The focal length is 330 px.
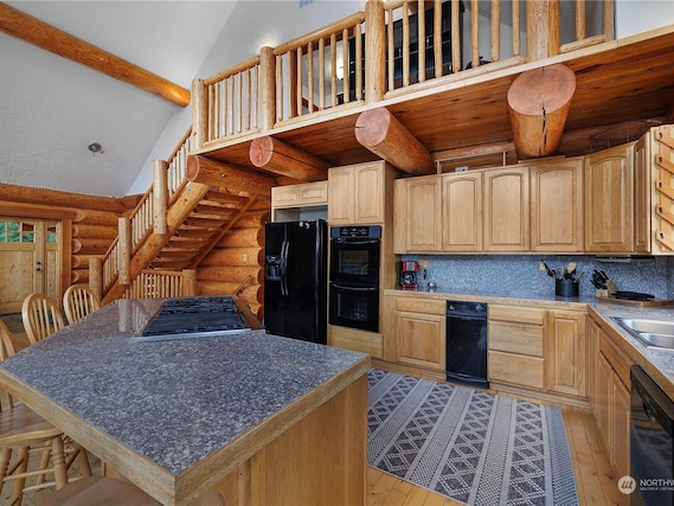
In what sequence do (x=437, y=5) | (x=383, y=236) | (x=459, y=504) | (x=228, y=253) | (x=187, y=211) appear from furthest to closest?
(x=228, y=253), (x=187, y=211), (x=383, y=236), (x=437, y=5), (x=459, y=504)

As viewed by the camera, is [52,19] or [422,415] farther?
[52,19]

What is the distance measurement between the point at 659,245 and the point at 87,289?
13.2ft

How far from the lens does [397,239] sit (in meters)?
3.63

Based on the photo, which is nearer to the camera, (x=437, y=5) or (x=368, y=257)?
(x=437, y=5)

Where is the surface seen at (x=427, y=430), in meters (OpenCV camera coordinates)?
(0.62, 1.24, 2.31)

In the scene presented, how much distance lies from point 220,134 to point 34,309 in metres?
2.34

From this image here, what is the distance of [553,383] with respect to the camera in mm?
2719

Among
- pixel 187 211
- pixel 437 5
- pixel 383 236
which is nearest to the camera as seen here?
pixel 437 5

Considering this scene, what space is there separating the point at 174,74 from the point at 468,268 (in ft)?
18.5

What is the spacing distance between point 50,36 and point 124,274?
320cm

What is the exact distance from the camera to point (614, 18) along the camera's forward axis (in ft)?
6.99

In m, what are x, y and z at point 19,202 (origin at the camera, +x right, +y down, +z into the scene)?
(-5.27, -0.84, 5.27)

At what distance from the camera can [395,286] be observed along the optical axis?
12.0 ft

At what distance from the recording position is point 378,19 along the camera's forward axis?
8.44ft

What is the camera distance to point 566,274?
3.00 m

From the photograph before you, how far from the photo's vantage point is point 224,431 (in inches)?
26.5

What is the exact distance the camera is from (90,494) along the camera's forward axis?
91 centimetres

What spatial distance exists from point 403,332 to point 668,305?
198 cm

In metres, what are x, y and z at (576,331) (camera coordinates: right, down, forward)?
(1.85, 0.61, 2.61)

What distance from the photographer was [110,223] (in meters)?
6.49

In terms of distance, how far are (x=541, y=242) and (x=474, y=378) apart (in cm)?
136

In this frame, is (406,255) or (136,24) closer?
(406,255)
